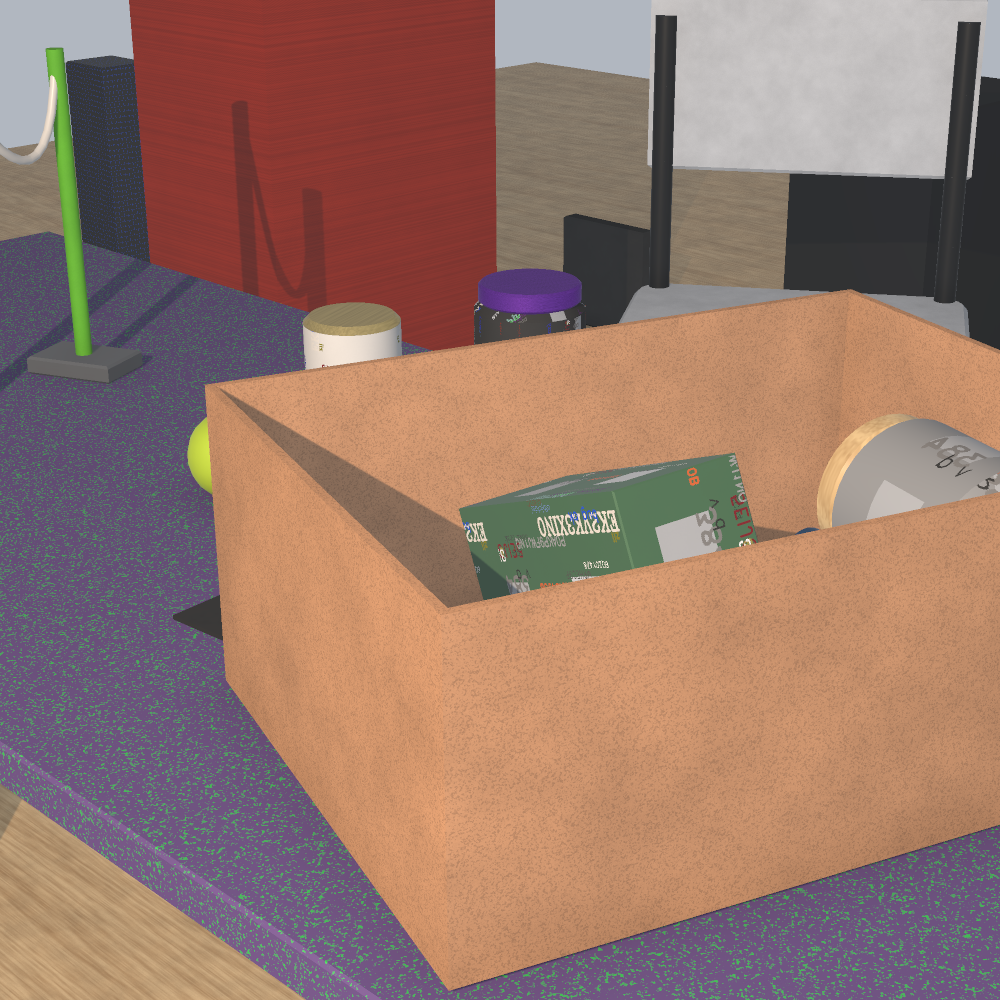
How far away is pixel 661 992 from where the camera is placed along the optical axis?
740 millimetres

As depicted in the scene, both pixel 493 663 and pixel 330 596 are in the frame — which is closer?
pixel 493 663

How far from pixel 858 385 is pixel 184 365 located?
2.113 ft

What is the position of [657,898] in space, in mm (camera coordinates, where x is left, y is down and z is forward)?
(-67, 170, 771)

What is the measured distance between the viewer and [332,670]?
0.81 m

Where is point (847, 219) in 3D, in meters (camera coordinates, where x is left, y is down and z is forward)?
(-0.650, -0.525, 3.381)

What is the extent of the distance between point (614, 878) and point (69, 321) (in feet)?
3.38

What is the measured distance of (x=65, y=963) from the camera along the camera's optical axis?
1833 mm

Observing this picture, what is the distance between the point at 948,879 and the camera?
32.03 inches

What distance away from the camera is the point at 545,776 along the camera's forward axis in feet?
2.37

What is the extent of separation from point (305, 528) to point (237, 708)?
0.19 m

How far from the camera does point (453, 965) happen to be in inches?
28.91

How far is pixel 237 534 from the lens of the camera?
3.004 ft

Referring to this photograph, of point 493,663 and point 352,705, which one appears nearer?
point 493,663

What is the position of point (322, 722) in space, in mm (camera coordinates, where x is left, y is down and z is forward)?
(82, 103, 836)

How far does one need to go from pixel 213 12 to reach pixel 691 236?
2588 mm

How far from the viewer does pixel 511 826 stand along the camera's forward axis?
2.371ft

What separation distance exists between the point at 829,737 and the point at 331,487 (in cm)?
31.9

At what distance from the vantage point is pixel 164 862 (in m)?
0.84

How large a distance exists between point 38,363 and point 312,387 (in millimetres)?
611
